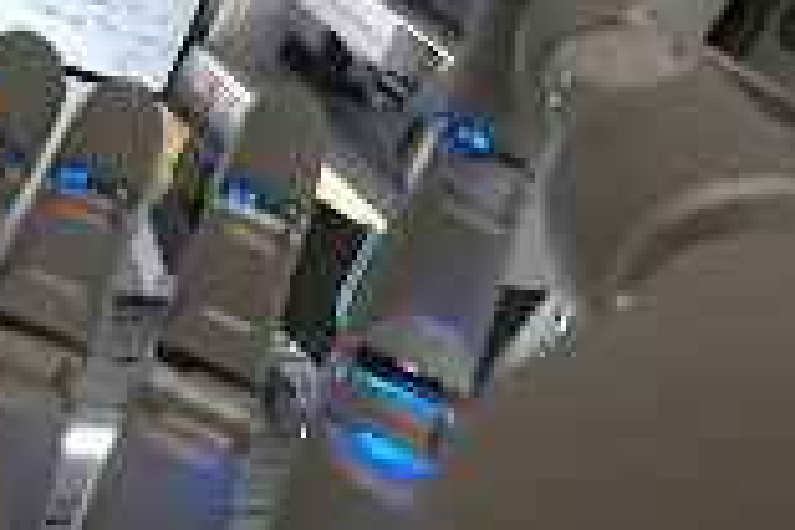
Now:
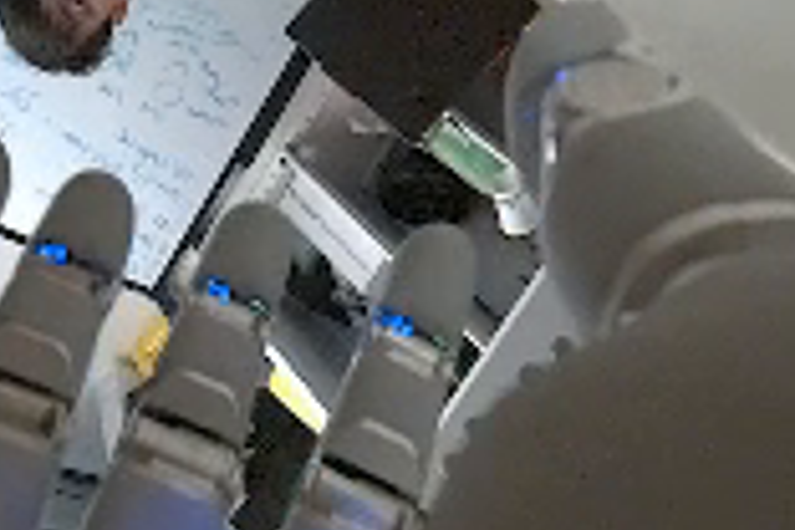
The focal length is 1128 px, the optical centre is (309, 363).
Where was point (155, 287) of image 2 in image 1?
[164, 92]
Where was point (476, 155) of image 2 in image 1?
out of view
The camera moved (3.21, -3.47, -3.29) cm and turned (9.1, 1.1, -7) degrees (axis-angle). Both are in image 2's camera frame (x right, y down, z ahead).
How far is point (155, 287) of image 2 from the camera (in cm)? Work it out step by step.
Match in image 1: (164, 92)
Lens distortion: small, but non-square pixels can throw off triangulation
Estimated depth ≈ 276.9 cm
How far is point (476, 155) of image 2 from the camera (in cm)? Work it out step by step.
Match in image 1: out of view, so can't triangulate
Estimated depth ≈ 242.2 cm
